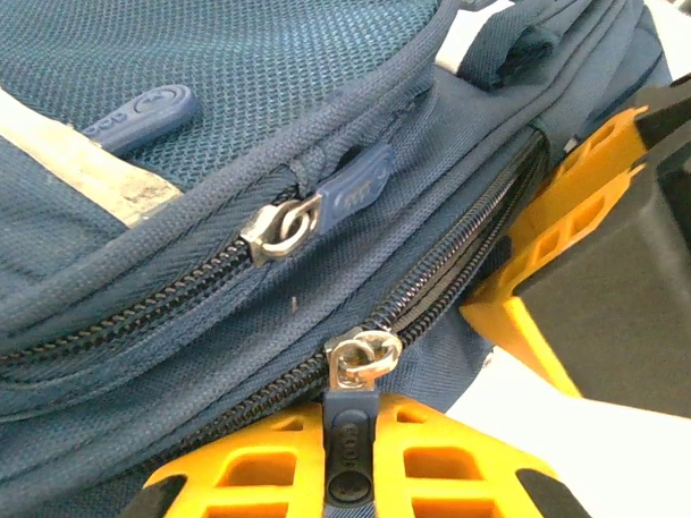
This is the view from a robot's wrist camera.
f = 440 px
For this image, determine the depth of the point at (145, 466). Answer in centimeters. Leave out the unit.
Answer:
8.6
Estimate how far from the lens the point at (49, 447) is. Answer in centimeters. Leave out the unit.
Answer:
7.5
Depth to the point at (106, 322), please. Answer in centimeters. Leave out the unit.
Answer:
7.5
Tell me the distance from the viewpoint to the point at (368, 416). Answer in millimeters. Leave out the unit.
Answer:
84
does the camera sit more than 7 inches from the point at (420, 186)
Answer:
No.
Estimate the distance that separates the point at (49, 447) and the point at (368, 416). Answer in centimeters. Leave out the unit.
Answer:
5.6
